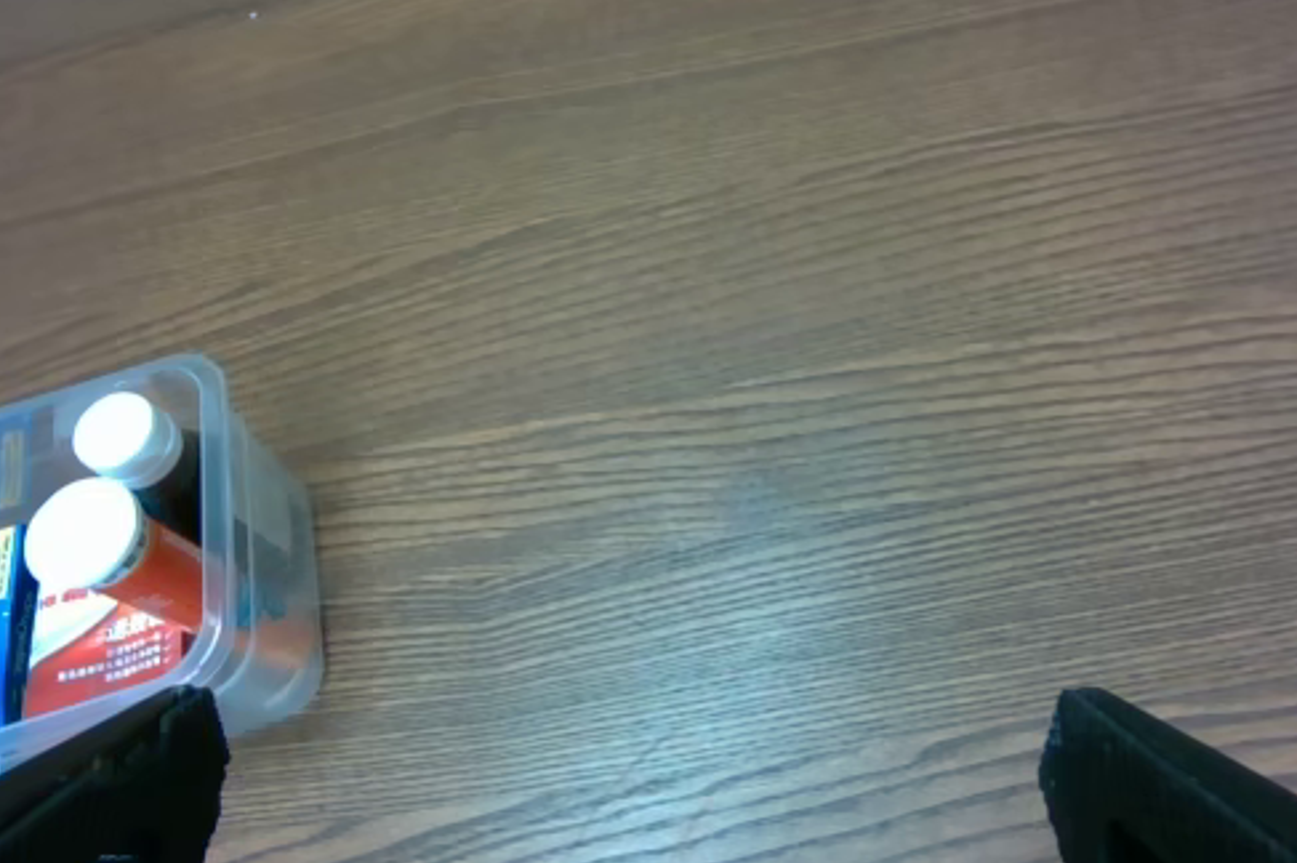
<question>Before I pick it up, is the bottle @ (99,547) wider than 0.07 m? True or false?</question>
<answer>false</answer>
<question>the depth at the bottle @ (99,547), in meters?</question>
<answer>Measured from the camera, the bottle @ (99,547) is 0.258 m away.</answer>
